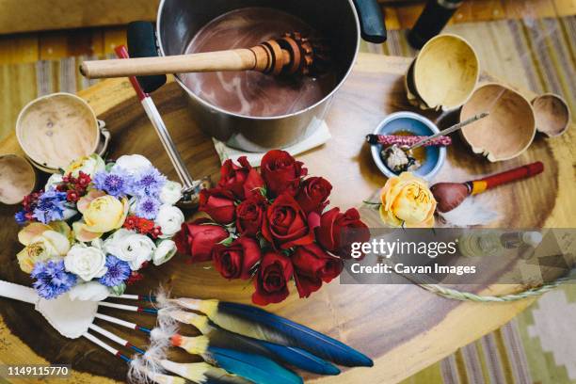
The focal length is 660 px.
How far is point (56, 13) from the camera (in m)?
1.40
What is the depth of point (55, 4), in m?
1.37
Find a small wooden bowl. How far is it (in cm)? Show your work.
Position in the image: (57, 131)
Edges: (18, 138), (97, 122)
Size in pixels = sqrt((97 - 18)^2 + (138 - 122)^2) = 81 px
Actual size: about 12.4 cm
Depth = focal length * actual size / size in pixels = 660 * 12.4 / 81 = 101.0 cm
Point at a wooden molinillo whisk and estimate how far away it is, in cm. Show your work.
Position in the image: (223, 60)
Edges: (80, 70), (325, 53)
Size in pixels = sqrt((325 - 80)^2 + (70 - 53)^2) = 246 px
Actual size: about 33.2 cm
Depth = focal length * actual size / size in pixels = 660 * 33.2 / 246 = 89.1 cm
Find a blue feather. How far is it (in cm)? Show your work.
Position in the image: (290, 333)
Edges: (218, 309), (373, 363)
Size in pixels = sqrt((373 - 218)^2 + (363 - 309)^2) = 164 px
Actual size: about 24.3 cm
Depth = focal length * actual size / size in pixels = 660 * 24.3 / 164 = 97.8 cm
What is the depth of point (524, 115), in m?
1.07
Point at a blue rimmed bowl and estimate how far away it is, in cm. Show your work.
Position in the image: (416, 130)
Edges: (382, 120), (441, 167)
Size in pixels = sqrt((441 - 382)^2 + (167 - 120)^2) = 75 px
Actual size: about 11.9 cm
Depth = focal length * actual size / size in pixels = 660 * 11.9 / 75 = 104.7 cm
